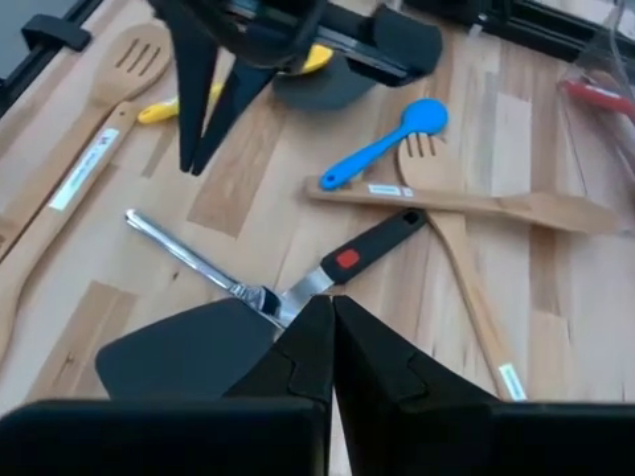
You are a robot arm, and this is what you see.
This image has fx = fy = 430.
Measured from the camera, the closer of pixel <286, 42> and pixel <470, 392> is pixel <470, 392>.
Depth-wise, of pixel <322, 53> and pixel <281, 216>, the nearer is pixel <281, 216>.
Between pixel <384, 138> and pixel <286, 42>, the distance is 261 millimeters.
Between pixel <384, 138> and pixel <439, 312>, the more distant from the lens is pixel <384, 138>.
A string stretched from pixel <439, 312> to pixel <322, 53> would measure 276 millimeters.
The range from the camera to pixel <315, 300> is 100 millimeters.
